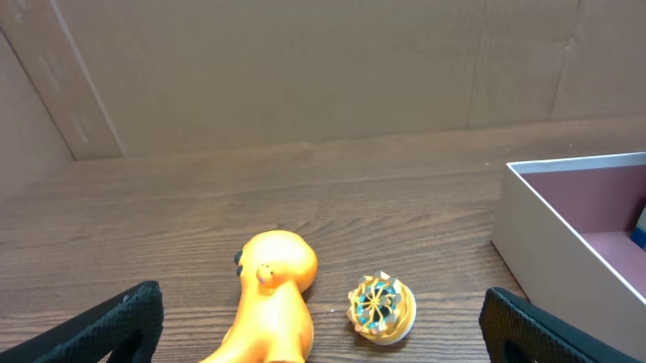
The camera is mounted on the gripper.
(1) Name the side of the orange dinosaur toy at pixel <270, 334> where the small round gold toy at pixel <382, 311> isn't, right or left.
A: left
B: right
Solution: A
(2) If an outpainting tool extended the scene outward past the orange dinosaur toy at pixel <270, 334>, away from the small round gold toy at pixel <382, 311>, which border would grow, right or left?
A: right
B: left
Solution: B
